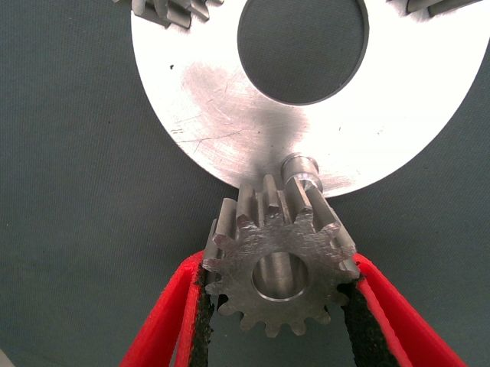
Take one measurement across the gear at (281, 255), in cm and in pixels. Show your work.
Physical size ≈ 3.7 cm
Edges: (221, 294), (338, 219)
Apparent size = √((338 − 221)² + (294 − 219)²) = 139 px
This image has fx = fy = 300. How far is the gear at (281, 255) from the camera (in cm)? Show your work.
Depth = focal length × physical size ÷ apparent size = 300 × 3.7 ÷ 139 = 8.0 cm
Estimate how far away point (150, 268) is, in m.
0.17
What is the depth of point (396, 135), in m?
0.12
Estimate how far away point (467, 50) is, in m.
0.11
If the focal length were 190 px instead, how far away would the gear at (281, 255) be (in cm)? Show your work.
Depth = focal length × physical size ÷ apparent size = 190 × 3.7 ÷ 139 = 5.1 cm
